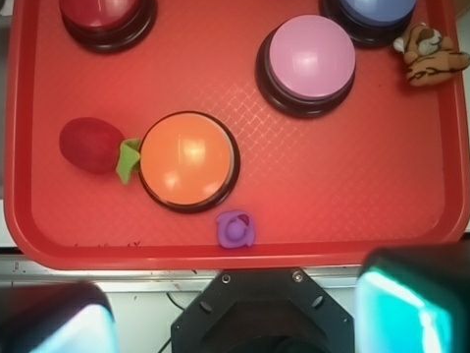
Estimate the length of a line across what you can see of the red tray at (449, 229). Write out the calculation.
Actual span ≈ 40.8 cm
Opposite edges: (7, 107), (464, 107)
Span in pixels = 464 - 7 = 457 px
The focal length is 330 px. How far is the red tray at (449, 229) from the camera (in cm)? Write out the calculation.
Depth = focal length * actual span / span in pixels = 330 * 40.8 / 457 = 29.5 cm
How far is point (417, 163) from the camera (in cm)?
29.2
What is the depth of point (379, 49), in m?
0.30
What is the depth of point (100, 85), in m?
0.29
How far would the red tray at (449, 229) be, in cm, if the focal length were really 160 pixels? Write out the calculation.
Depth = focal length * actual span / span in pixels = 160 * 40.8 / 457 = 14.3 cm
